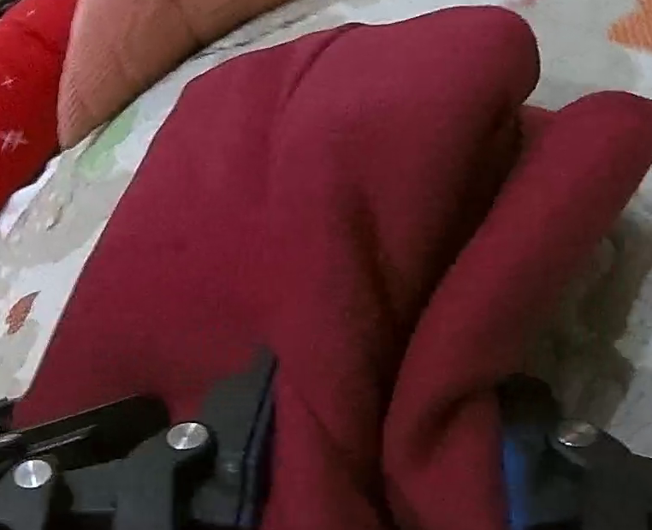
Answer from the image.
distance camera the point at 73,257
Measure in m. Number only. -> 0.372
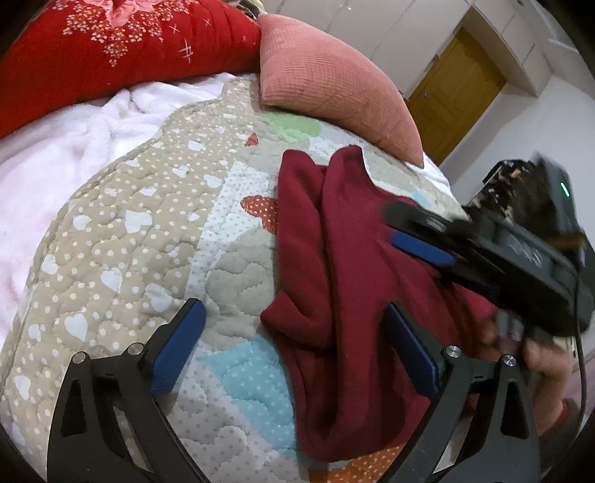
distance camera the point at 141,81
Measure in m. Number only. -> 0.192
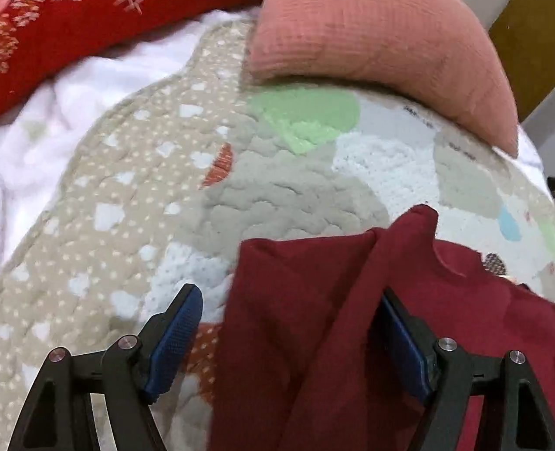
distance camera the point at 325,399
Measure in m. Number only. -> 0.088
